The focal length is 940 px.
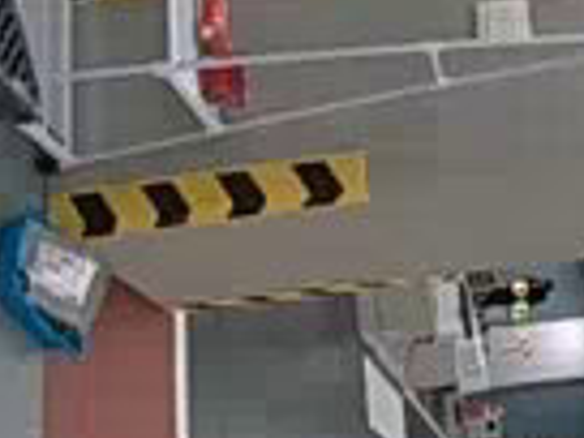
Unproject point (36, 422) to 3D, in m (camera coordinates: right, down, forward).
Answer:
(-0.578, 0.470, 2.165)

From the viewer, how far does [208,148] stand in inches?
90.95

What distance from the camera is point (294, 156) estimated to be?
2276mm

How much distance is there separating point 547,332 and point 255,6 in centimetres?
1253.3

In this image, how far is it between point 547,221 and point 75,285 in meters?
1.223

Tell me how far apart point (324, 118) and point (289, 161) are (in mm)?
132

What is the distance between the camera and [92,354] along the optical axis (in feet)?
8.235

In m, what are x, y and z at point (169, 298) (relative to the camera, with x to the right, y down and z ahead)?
(-0.370, 0.252, 2.936)

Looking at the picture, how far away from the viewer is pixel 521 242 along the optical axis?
260.5 centimetres

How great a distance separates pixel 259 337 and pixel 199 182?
1966 millimetres

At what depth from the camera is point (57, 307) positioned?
2149mm

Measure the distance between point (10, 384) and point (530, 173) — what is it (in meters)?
1.273

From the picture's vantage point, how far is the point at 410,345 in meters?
8.466

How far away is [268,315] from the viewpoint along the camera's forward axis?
4404mm

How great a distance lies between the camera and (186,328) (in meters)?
3.267

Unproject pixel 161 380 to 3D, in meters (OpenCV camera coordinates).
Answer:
(-0.404, 0.510, 2.950)

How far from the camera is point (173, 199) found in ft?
7.649
